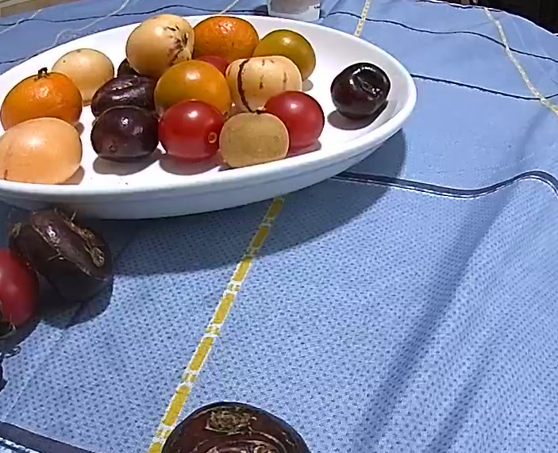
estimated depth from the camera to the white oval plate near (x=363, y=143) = 188 millimetres.
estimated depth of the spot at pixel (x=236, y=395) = 140 millimetres.
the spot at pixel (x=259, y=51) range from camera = 292 millimetres.
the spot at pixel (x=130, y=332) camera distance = 159 millimetres.
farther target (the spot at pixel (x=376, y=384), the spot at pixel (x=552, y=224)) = The spot at pixel (x=552, y=224).
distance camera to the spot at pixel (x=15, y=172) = 187 millimetres.
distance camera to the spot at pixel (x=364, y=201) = 219 millimetres.
